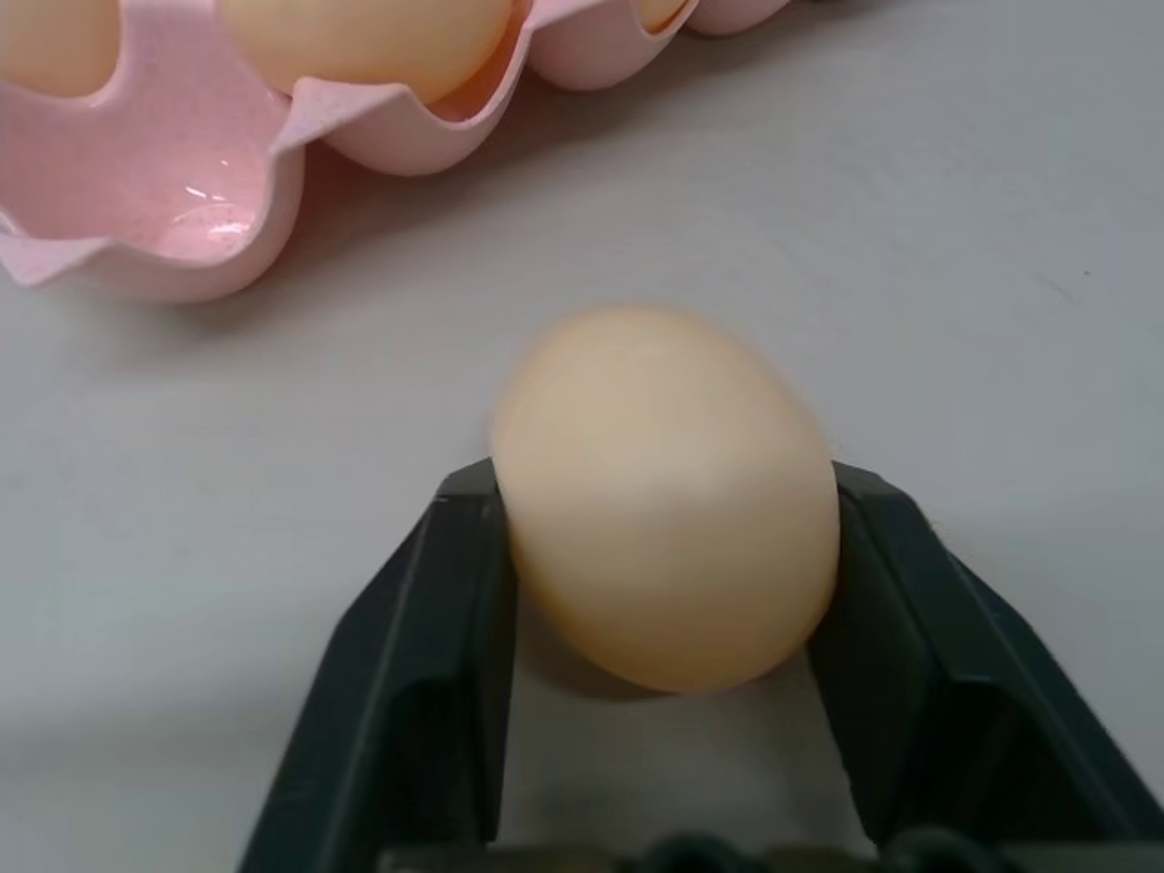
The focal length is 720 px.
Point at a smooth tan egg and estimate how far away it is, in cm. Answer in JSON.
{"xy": [666, 501], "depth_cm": 7.1}
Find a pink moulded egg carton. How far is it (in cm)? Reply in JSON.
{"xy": [162, 199], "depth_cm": 12.1}
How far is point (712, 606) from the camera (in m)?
0.071
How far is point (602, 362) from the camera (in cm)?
7.8
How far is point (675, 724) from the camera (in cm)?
8.6
